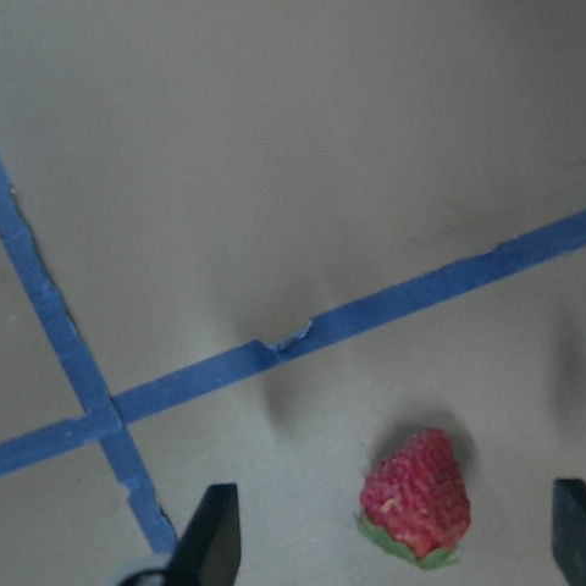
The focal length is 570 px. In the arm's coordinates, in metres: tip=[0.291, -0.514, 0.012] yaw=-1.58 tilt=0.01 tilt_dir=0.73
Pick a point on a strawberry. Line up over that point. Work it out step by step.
Strawberry: pixel (414, 495)
Where the gripper would land: (392, 498)
Gap right in the image ≈ 0.006 m
Gap up in the image ≈ 0.004 m
Image right, in the arm's axes = (cos(yaw), sin(yaw)) = (cos(-1.58), sin(-1.58)) = (-0.009, -1.000)
Image up, in the arm's axes = (-sin(yaw), cos(yaw)) = (1.000, -0.009)
Move = gap right × image right + gap up × image up = 0.006 × (-0.009, -1.000) + 0.004 × (1.000, -0.009) = (0.004, -0.006) m
Goal = tip + move = (0.291, -0.514) + (0.004, -0.006) = (0.295, -0.520) m
Length of the move = √(0.004² + (-0.006)²) = 0.007 m
Lined up before moving (within 0.02 m)? 0.007 < 0.02, so yes
